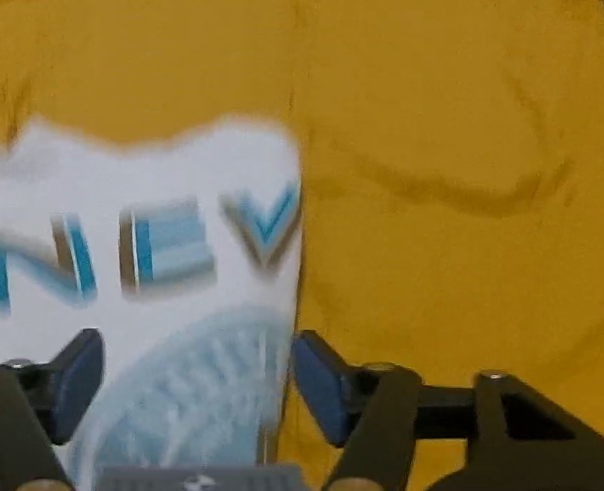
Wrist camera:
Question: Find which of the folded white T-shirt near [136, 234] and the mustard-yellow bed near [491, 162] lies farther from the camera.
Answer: The mustard-yellow bed.

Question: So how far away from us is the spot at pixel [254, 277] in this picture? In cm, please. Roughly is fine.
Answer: 28 cm.

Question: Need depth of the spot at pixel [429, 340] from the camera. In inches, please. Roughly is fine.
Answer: 12 in.

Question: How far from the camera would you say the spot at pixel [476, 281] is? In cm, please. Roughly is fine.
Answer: 34 cm.

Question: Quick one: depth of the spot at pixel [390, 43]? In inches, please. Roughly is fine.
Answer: 26 in.

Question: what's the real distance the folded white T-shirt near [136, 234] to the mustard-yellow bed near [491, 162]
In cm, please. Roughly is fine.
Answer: 31 cm.

